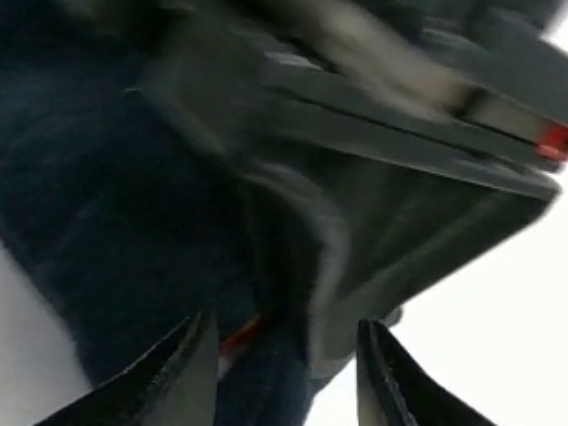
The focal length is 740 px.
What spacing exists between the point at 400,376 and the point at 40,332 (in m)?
0.101

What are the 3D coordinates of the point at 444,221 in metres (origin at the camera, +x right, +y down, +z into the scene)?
(0.035, 0.002, 0.160)

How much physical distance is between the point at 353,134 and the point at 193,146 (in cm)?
9.3

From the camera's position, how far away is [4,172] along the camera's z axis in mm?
168

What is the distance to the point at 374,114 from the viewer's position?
103mm

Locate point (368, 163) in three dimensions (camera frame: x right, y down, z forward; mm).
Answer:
(15, -8, 126)

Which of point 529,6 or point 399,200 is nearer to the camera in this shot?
point 529,6

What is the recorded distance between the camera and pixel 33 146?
0.559 ft

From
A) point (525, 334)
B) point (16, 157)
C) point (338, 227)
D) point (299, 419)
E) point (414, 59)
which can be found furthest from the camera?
point (525, 334)

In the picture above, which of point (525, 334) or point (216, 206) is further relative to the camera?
point (525, 334)

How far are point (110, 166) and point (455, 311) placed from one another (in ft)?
0.468

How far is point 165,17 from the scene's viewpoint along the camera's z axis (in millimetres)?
122

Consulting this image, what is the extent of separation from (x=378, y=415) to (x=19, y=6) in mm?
126

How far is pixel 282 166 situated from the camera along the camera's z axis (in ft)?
0.338

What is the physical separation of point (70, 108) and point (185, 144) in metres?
0.029

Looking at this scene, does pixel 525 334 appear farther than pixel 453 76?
Yes

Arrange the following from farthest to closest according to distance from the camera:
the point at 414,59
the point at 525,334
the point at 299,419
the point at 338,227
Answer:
the point at 525,334, the point at 299,419, the point at 338,227, the point at 414,59

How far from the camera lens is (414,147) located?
114 millimetres

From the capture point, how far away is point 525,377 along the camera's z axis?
0.291 metres

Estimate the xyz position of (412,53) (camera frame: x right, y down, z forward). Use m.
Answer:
(0.016, -0.019, 0.091)

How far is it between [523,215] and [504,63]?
0.221 ft

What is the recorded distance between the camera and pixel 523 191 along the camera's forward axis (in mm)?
151

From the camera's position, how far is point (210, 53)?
3.81 inches
